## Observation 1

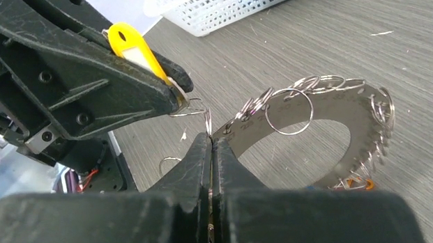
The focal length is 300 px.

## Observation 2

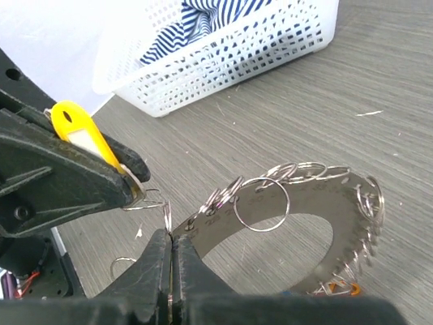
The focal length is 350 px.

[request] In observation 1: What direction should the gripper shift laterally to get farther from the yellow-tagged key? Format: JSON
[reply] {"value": "right"}
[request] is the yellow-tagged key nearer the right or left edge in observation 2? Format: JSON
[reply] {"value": "left"}
